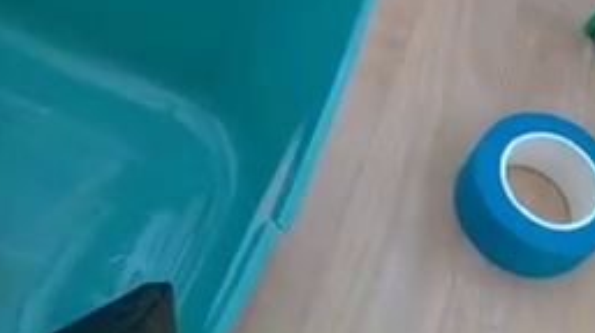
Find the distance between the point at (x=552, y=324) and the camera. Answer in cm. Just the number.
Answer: 27.4
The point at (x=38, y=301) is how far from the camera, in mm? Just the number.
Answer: 247
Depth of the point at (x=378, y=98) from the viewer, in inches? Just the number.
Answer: 12.3
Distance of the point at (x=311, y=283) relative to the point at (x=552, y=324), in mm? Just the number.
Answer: 92
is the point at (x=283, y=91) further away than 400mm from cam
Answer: No.
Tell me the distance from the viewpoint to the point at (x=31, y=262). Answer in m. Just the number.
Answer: 0.253
